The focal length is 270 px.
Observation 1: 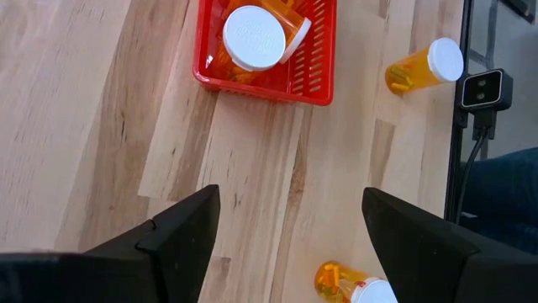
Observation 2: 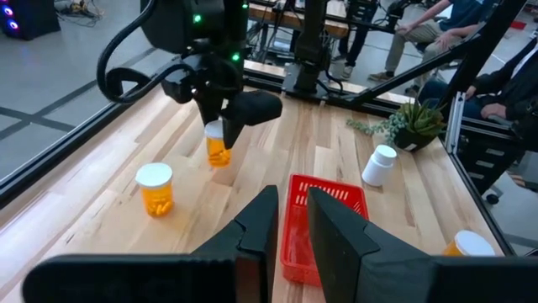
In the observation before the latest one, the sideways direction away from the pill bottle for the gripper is left.
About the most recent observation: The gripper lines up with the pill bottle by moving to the left.
